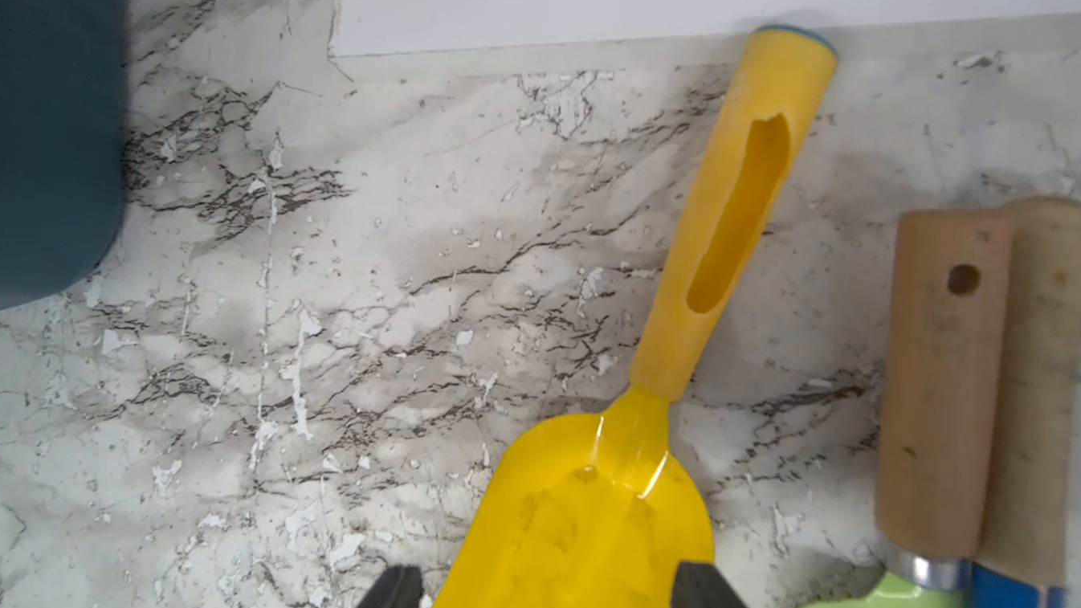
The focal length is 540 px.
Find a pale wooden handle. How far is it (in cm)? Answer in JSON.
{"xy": [955, 246], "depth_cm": 12.5}
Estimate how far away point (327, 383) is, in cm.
20.1
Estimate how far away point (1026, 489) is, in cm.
13.0
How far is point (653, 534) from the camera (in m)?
0.158
